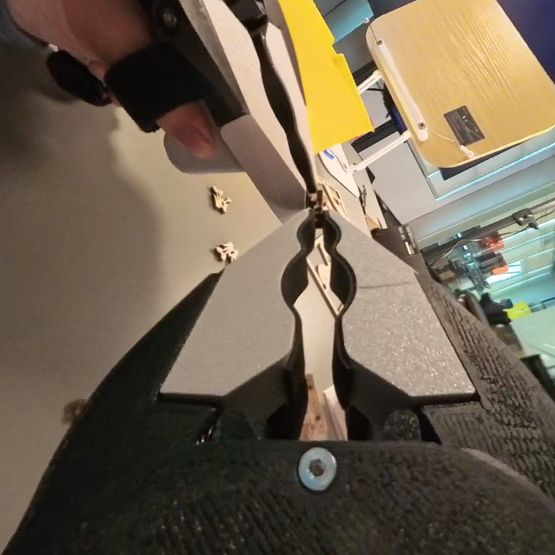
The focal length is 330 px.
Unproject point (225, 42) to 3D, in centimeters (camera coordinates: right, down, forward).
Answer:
(-1.8, -8.6, 11.3)

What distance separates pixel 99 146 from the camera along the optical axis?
0.184 metres

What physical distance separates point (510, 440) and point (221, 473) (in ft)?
0.160

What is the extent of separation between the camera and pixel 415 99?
51.0 centimetres

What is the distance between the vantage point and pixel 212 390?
2.78 inches

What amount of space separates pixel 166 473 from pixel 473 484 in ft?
0.151

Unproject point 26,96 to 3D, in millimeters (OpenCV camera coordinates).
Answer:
(-115, -87, 162)

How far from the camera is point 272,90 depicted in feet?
0.483

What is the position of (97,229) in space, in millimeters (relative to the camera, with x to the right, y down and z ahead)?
(-83, -25, 167)

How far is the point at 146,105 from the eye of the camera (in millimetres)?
129

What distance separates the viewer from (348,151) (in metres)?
0.753

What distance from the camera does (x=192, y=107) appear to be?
5.12 inches

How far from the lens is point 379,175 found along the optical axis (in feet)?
13.787

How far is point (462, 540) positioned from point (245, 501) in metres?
0.030

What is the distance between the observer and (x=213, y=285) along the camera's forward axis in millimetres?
97
